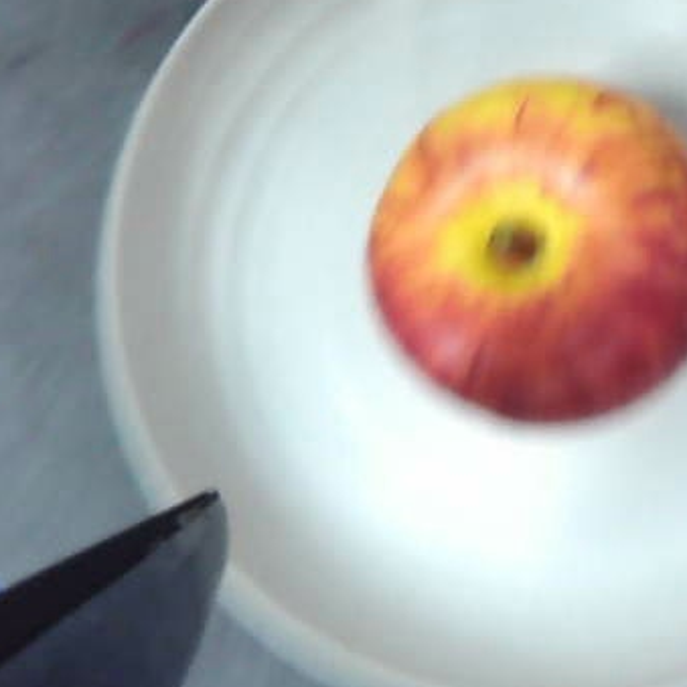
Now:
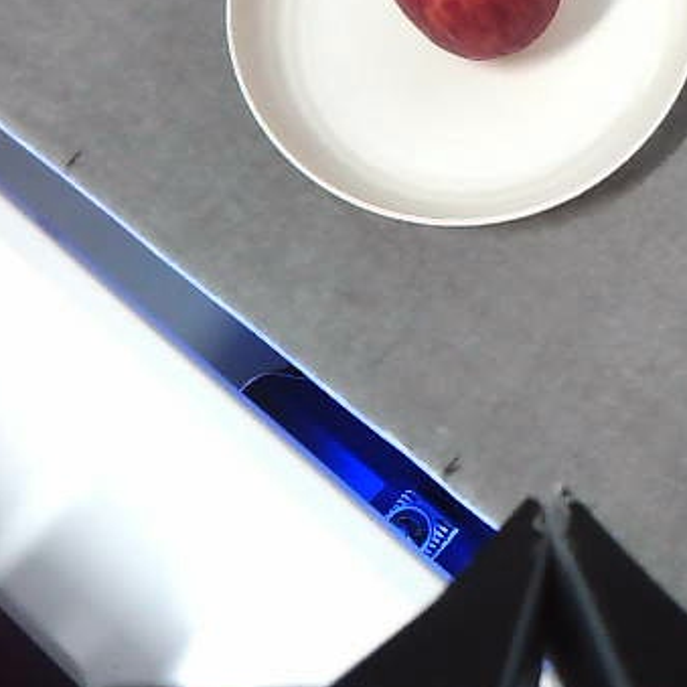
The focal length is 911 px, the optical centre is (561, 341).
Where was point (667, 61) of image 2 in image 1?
out of view
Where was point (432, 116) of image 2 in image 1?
[469, 470]
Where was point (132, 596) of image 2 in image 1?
out of view
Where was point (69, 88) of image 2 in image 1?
out of view
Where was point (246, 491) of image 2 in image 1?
out of view
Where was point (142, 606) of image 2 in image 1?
out of view
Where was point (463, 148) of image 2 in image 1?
[520, 533]
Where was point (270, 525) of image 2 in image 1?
out of view
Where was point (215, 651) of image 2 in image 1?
out of view
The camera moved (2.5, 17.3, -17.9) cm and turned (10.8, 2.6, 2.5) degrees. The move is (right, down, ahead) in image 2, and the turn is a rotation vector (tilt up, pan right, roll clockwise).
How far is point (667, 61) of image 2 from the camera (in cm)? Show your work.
In image 1: out of view, so can't triangulate
Estimated depth ≈ 38.2 cm
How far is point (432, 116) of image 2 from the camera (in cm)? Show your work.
In image 1: (469, 470)
Lens distortion: small
Without the rotation = (469, 470) rotated by (-10.8, -2.6, -2.5) degrees = (432, 659)
Disparity in y = 659 - 116 = 543 px
Pixels from centre = 659 - 341 = 318 px
Depth = (focal length · move down - pixels from centre · move ahead) / disparity = (911 · 17.3 - 318 · (-17.9)) / 543 = (15760.3 - (-5692.2)) / 543 = 21452.5 / 543 = 39.5 cm
